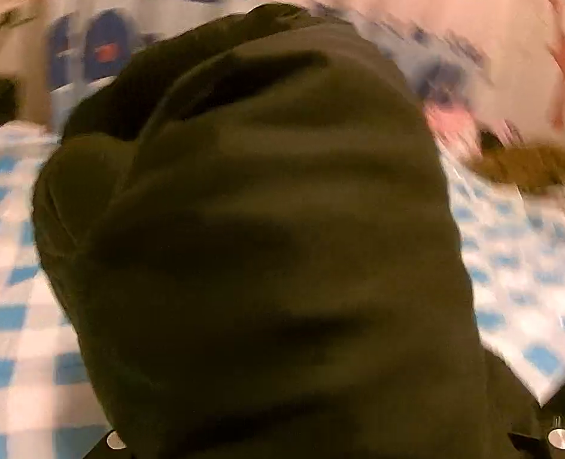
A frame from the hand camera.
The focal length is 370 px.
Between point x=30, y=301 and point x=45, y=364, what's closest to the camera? Point x=45, y=364 is nearer the lens.
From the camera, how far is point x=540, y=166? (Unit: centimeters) Roughly 110 centimeters.
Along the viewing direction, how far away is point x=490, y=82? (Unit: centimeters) About 142 centimeters.
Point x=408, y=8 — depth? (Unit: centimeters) It's about 112 centimeters away.
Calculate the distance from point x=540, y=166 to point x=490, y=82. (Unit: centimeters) Best guess: 56 centimeters.
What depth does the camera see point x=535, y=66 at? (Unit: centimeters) I'd say 130 centimeters.
